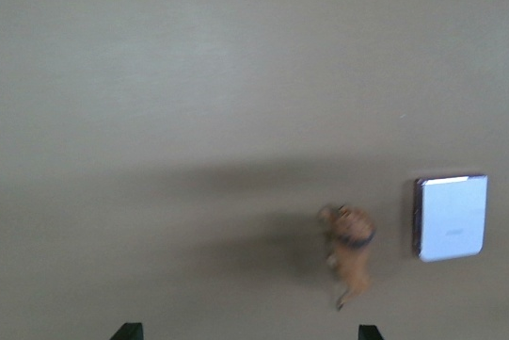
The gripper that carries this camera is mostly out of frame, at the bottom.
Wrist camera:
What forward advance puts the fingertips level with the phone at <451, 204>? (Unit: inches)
Something like 8.5in.
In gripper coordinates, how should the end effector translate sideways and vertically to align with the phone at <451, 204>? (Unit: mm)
The gripper should go 192mm to the right and 33mm up.
